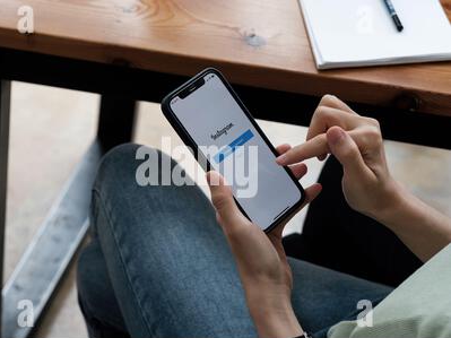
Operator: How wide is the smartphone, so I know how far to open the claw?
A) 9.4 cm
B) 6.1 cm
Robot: B)
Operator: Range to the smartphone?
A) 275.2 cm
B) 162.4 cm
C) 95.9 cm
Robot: C)
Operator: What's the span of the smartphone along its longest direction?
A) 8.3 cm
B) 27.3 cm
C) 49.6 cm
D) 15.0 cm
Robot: D)
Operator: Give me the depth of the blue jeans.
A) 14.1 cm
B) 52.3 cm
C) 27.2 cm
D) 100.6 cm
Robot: D)
